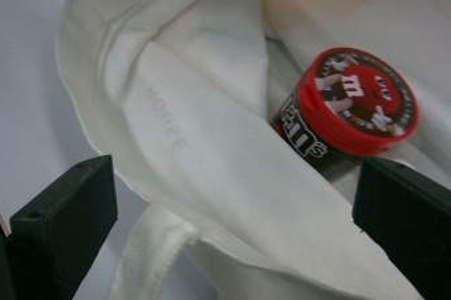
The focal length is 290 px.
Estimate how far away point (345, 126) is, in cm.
14.1
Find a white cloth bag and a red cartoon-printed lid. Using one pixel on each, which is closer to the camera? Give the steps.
White cloth bag: pixel (178, 80), depth ≈ 18.7 cm
Red cartoon-printed lid: pixel (356, 100), depth ≈ 14.7 cm
Depths: 14.7 < 18.7
Closer: red cartoon-printed lid
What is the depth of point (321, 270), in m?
0.137
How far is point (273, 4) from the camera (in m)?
0.235
